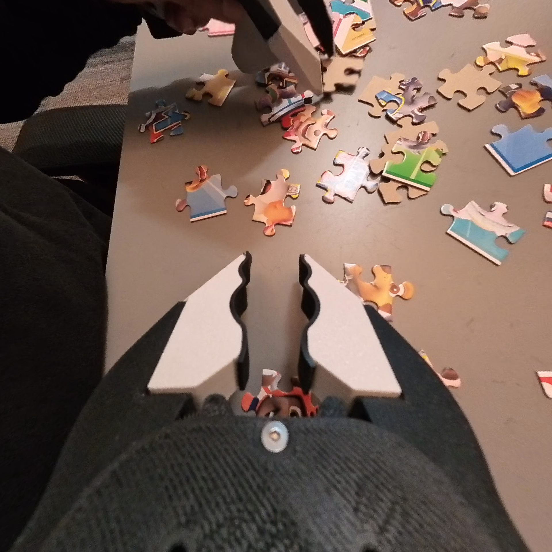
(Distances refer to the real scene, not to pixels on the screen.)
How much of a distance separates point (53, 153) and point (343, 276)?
362 mm

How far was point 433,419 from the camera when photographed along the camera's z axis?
0.06m

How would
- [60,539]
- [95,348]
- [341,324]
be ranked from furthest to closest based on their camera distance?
1. [95,348]
2. [341,324]
3. [60,539]

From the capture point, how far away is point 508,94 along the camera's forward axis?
0.19m

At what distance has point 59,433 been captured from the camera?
0.451ft

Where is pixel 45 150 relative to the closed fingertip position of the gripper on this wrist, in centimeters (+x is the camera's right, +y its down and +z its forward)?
(-27.6, -13.6, 12.5)

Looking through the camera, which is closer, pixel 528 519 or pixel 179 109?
pixel 528 519

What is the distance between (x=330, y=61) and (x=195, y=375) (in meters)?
0.28

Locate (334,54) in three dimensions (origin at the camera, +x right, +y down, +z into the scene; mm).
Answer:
(54, -206, 215)

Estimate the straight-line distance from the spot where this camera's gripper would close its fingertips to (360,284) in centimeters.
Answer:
6.3

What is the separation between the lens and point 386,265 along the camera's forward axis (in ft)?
0.54

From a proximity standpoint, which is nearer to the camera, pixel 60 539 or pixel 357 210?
pixel 60 539

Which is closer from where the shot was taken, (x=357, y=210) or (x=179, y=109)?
(x=357, y=210)

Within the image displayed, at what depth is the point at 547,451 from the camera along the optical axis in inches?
5.00

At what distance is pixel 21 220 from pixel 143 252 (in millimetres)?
72

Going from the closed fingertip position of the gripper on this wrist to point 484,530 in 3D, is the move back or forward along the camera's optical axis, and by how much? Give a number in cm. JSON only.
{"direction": "back", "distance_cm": 11.4}

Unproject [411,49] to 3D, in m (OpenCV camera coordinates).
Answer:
(0.125, -0.208, 0.213)

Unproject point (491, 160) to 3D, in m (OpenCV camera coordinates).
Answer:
(0.164, -0.088, 0.176)

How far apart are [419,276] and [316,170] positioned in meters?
0.11

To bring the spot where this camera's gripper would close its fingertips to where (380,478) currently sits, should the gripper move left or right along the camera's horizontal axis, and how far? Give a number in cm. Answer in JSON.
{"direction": "right", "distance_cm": 2.0}

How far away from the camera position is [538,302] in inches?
5.78

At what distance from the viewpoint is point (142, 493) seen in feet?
0.14

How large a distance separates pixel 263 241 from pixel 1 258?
0.506 ft

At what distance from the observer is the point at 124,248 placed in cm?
19.0

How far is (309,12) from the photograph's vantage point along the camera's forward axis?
18.5 centimetres

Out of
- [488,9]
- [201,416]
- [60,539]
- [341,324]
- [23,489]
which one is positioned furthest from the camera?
[488,9]

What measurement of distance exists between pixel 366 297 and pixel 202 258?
0.12 meters
